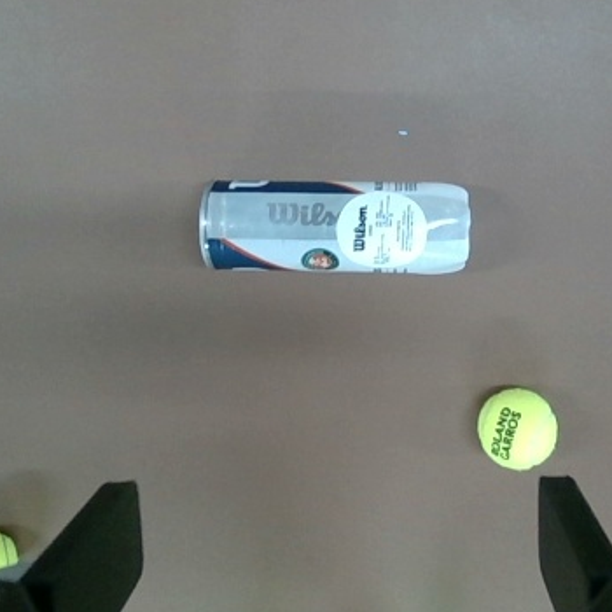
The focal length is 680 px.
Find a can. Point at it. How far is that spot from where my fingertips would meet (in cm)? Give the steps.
Where the fingertips would meet: at (340, 488), depth ~ 16.4 cm
Can: at (259, 226), depth ~ 52.7 cm
Ahead = object depth - fingertip depth = 52.7 - 16.4 = 36.3 cm
Right of the fingertips ~ -8.7 cm
Down from the fingertips ~ -7.2 cm
Total distance = sqrt(ahead**2 + right**2 + down**2) = sqrt(36.3**2 + (-8.7)**2 + (-7.2)**2) = 38.0 cm
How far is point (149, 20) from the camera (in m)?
0.57
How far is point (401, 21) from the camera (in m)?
0.56
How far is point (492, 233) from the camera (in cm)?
59.6
